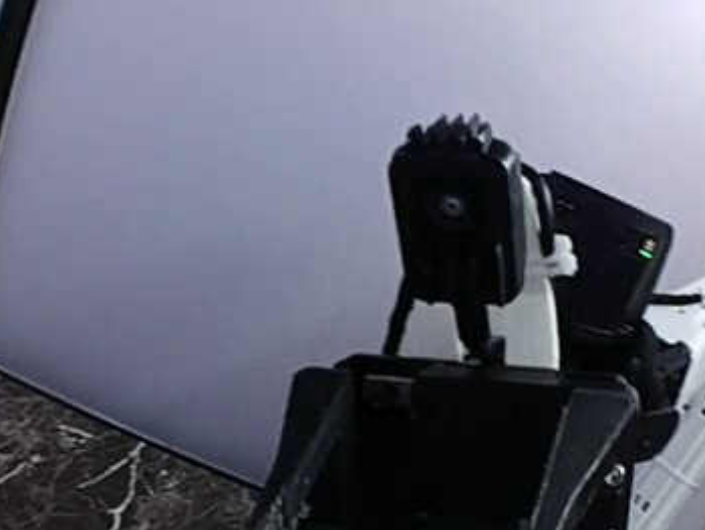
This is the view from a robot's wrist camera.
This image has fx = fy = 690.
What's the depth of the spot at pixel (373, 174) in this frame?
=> It's 27.5 inches away.
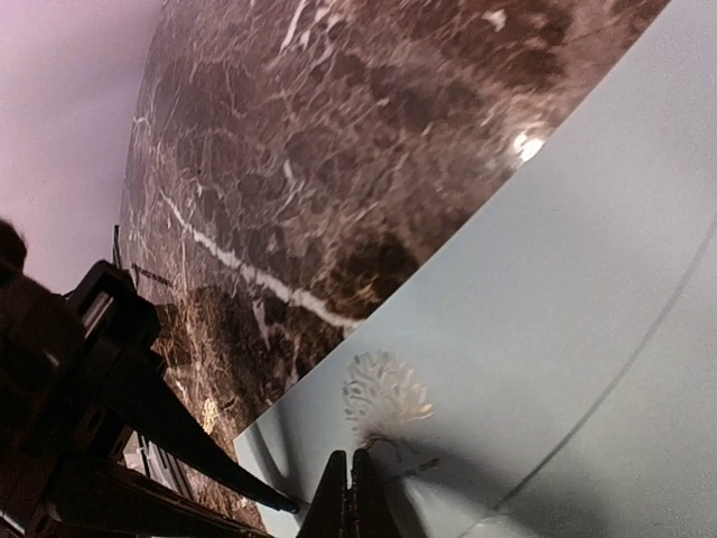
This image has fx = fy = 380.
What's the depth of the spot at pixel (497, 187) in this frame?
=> It's 2.7 inches away.
